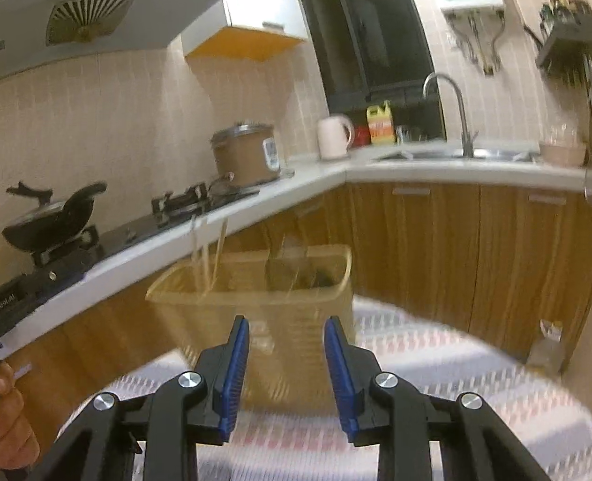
Query: Distance of the point at (128, 239) from the lens?
Result: 0.635 meters
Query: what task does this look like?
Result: Handling utensils in a kitchen basket
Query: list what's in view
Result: Slotted container with utensils, patterned cloth, stove with a dark pan, brown pot, pale kettle, yellow bottle, sink with tall faucet, cabinets, gripper fingers and part of a hand at the left edge.
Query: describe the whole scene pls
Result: A wrist or hand-held camera looks out over a kitchen, with two dark gripper fingers at the bottom of the frame. A slotted tan container with utensils in it sits on a striped or checked cloth in front. Behind it, a white counter with wood-fronted cabinets runs around the corner, with a stove on the left and a sink on the right.
Query: How far into the scene is the utensil basket at (304, 322), counting from the camera?
Result: 0.207 meters
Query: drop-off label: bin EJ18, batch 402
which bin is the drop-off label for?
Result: It's for bin EJ18.
Query: what is distance of the kettle at (334, 137) to the camera
Result: 1.441 meters
